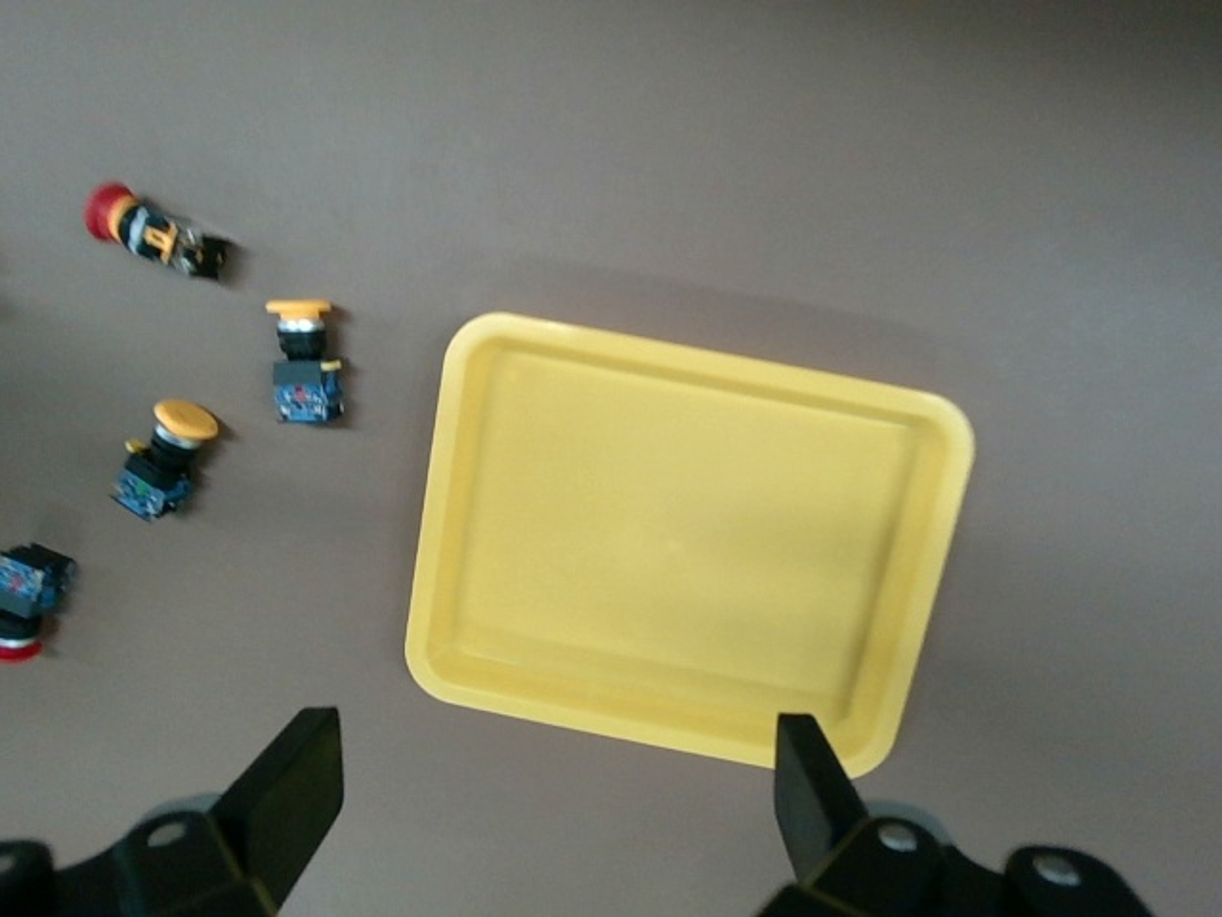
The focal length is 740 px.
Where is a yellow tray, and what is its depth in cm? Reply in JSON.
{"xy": [684, 543], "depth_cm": 50.0}
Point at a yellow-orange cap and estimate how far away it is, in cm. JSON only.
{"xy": [184, 419], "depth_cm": 48.7}
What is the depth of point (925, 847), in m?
0.10
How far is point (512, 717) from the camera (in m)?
0.53
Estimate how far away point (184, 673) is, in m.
0.55
